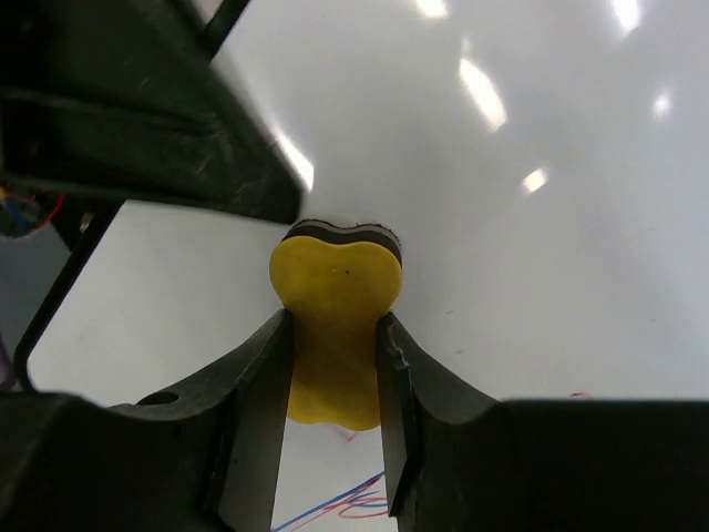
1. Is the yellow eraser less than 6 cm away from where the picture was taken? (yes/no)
No.
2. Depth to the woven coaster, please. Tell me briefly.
I can't spot any woven coaster.
